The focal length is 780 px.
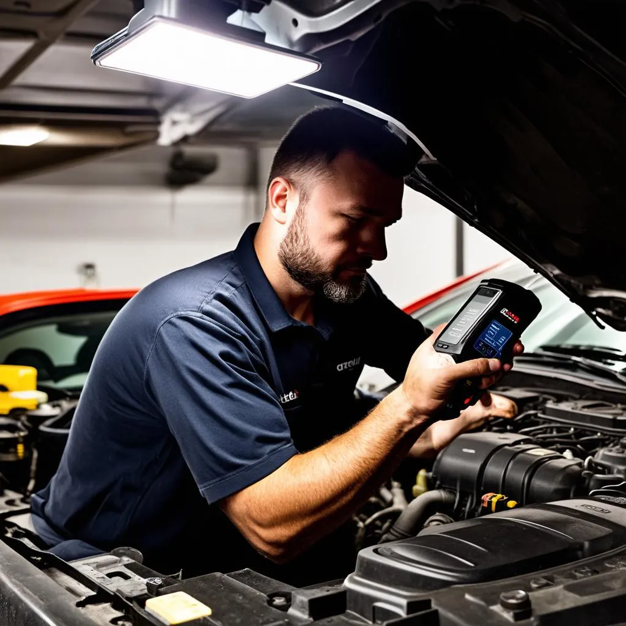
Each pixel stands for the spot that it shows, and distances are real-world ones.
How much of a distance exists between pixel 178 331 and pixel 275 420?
0.73 feet

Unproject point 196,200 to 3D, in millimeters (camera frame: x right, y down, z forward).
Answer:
(-1208, -1163, 8062)

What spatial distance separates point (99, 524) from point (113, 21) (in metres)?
3.84

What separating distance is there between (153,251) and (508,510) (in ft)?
22.9

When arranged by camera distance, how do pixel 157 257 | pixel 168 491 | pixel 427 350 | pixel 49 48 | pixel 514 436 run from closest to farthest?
pixel 427 350, pixel 168 491, pixel 514 436, pixel 49 48, pixel 157 257

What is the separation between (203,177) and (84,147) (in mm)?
1869

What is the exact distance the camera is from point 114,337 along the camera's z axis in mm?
1444

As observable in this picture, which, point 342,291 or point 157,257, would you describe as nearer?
point 342,291

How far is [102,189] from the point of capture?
24.8 feet

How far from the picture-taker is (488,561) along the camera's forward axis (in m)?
0.98

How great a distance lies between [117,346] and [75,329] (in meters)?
1.35

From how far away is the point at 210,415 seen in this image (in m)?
1.29

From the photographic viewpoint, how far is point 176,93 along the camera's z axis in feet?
18.8

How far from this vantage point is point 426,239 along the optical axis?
6.53m

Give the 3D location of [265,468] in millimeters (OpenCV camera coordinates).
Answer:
(-78, 252, 1262)

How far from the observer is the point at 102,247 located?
24.9 ft

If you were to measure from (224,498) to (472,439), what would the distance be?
676mm

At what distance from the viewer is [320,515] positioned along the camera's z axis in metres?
1.27

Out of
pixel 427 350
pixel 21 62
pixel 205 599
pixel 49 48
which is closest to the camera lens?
pixel 205 599

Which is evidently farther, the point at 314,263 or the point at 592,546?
the point at 314,263

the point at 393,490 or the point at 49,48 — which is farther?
the point at 49,48

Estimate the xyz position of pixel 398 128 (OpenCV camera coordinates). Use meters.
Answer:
(0.15, -0.32, 1.36)

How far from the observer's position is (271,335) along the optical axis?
1.53m
